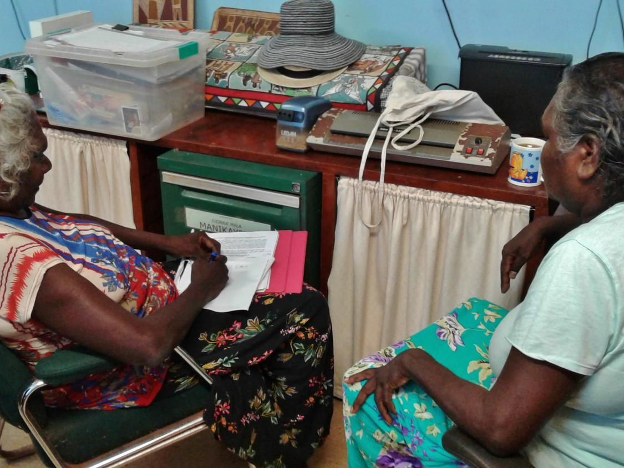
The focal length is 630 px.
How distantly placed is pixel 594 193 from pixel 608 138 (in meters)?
0.10

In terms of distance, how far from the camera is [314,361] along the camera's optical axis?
1533 millimetres

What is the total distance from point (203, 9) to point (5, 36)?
1.10 meters

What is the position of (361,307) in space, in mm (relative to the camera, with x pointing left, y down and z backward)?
(-147, 219, -1882)

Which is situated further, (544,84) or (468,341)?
(544,84)

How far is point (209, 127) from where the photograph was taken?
6.65 feet

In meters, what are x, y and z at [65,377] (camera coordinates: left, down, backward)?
(0.45, 0.26, -1.15)

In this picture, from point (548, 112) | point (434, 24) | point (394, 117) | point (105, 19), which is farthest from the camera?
point (105, 19)

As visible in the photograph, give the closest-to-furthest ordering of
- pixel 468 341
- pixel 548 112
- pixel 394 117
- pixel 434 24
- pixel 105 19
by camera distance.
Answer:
pixel 548 112 < pixel 468 341 < pixel 394 117 < pixel 434 24 < pixel 105 19

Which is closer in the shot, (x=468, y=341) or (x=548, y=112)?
(x=548, y=112)

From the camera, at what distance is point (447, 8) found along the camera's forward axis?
2.07 metres

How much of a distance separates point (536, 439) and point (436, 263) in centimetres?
71

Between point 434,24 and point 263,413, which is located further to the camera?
point 434,24

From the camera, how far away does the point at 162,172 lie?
1887 mm

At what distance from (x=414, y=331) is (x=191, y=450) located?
75 cm

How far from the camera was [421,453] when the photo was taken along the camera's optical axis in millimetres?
1143

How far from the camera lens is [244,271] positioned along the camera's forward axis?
62.4 inches

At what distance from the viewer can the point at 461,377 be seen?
3.94ft

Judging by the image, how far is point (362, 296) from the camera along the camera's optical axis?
1.86 m

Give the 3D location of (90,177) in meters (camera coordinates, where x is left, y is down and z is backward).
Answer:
(0.76, -0.19, -2.14)

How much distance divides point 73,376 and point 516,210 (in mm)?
1072

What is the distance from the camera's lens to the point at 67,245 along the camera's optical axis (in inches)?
53.3

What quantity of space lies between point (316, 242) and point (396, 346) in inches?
21.7
